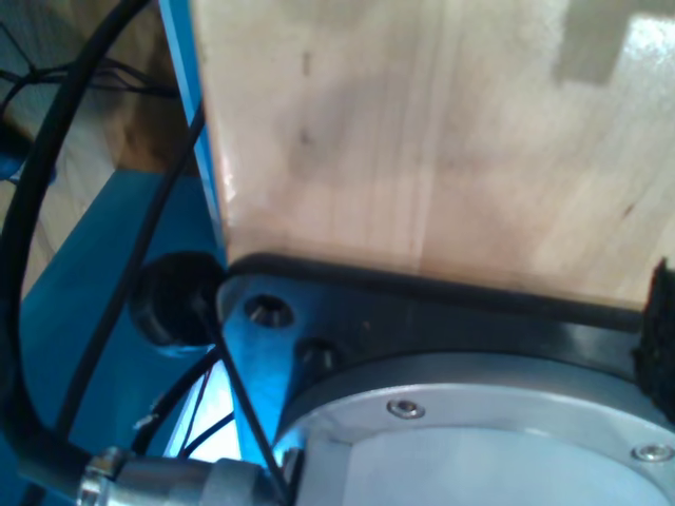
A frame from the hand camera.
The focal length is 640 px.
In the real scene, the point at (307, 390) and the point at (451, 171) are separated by 7 centimeters, point to point.
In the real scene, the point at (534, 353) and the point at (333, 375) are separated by 5 centimeters, point to point.
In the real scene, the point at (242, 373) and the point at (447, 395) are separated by 5 centimeters, point to point.
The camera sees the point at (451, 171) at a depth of 11 centimeters.
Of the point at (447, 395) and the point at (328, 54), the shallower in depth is the point at (328, 54).
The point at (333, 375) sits 15 centimeters from the camera.
